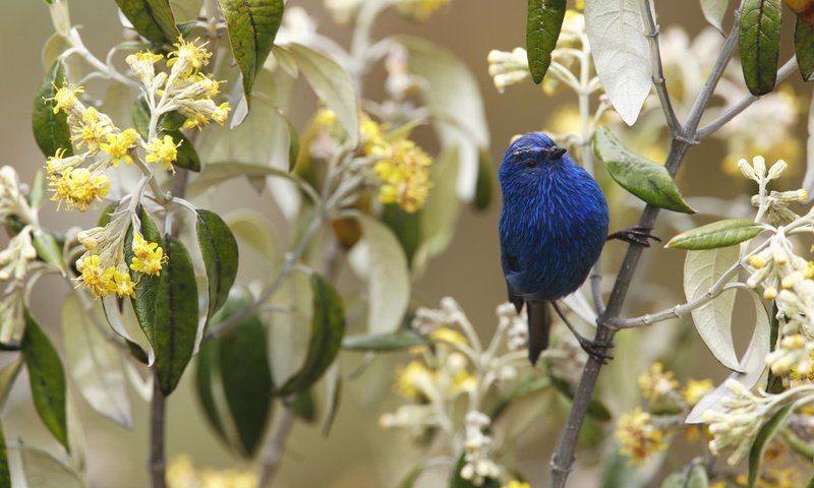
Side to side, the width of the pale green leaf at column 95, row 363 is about 3 cm.
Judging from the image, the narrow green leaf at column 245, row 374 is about 9 cm long.
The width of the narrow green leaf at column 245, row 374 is 3 cm.
